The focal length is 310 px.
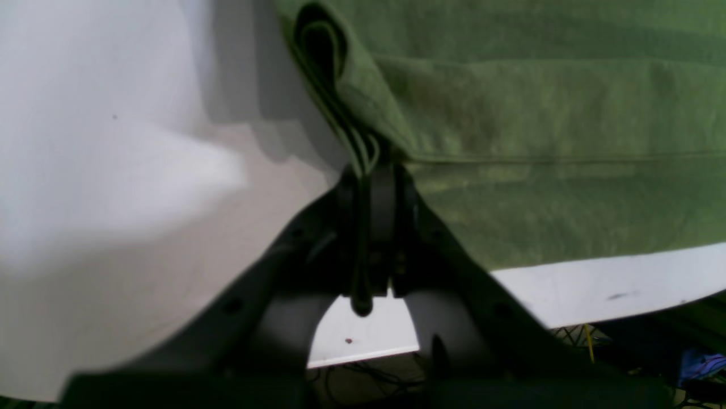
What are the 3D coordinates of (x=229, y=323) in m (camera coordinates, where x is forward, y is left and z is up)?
(0.057, 0.026, -0.022)

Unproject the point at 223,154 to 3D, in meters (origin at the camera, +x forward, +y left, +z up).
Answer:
(0.153, 0.072, 0.026)

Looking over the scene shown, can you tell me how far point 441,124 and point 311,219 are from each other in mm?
87

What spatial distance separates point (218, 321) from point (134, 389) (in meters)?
0.017

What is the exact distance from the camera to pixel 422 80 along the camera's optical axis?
0.466 feet

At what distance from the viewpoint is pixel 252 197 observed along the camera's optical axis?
15.9 cm

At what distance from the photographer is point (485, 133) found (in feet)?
0.507

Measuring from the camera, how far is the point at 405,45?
14.4 centimetres

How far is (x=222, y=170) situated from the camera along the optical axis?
155 millimetres

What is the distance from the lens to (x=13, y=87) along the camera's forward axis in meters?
0.128

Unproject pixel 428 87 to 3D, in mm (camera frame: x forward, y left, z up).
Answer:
(143, -28, 56)

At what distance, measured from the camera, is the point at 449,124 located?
0.487 feet

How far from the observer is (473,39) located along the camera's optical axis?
0.498 ft

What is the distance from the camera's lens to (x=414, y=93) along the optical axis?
0.464 feet
